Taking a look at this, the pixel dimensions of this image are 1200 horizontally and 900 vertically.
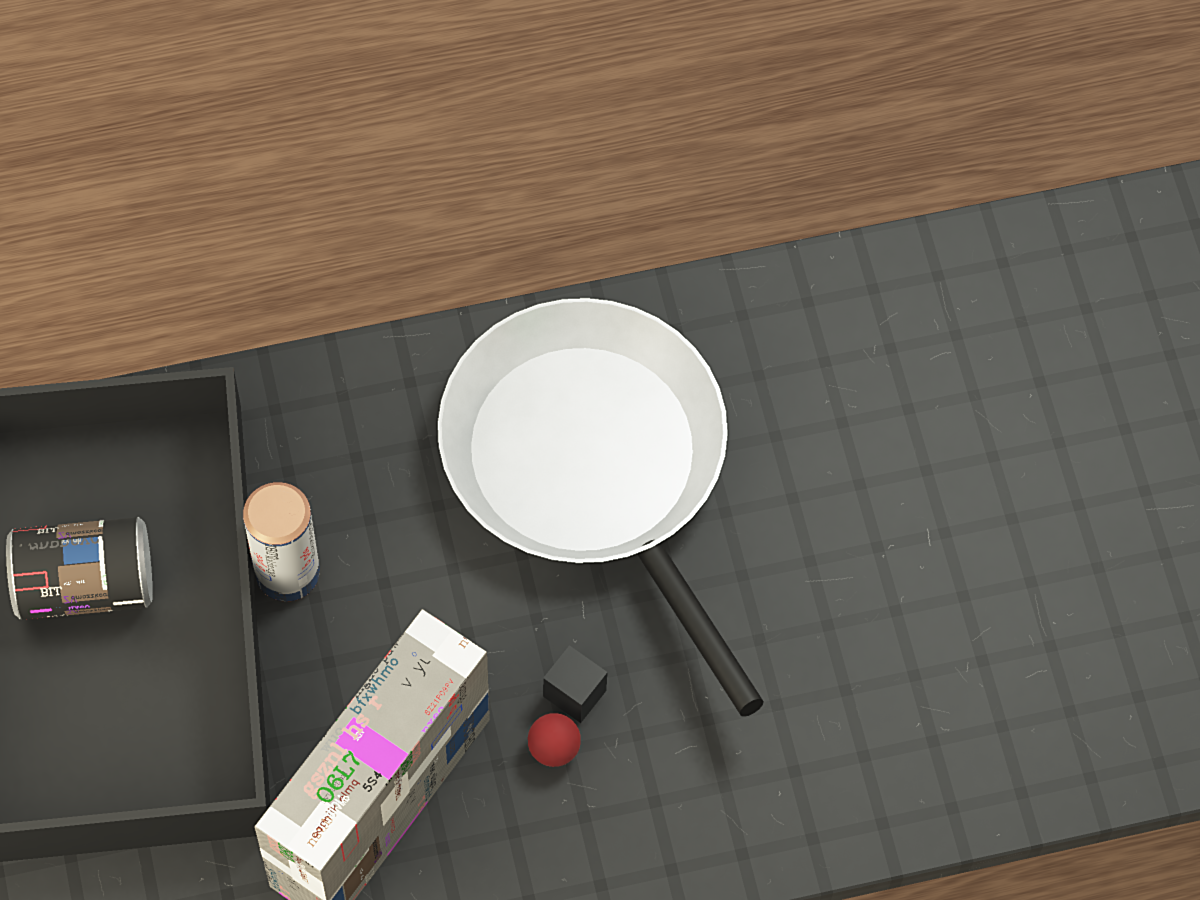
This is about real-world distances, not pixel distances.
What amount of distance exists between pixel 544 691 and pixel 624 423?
0.253 meters

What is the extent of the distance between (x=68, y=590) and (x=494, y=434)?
15.08 inches

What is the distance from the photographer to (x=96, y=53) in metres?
3.789

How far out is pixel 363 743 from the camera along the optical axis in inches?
100.18

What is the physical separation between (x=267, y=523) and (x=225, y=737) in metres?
0.191

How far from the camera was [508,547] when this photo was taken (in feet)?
9.137

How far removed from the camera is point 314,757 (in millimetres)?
2539

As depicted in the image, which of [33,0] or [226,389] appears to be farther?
[33,0]

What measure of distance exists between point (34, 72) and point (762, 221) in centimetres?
83.8

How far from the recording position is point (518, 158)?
3745 millimetres

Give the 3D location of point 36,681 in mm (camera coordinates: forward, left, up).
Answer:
(2727, 459, -188)

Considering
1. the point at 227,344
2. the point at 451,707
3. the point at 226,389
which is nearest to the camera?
the point at 451,707

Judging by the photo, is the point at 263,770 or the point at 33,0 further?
the point at 33,0

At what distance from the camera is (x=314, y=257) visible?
3.691 meters

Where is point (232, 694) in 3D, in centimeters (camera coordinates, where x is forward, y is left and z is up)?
(272.6, 29.9, -19.9)

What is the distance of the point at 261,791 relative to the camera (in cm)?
261.8

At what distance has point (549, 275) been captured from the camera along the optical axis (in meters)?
3.687
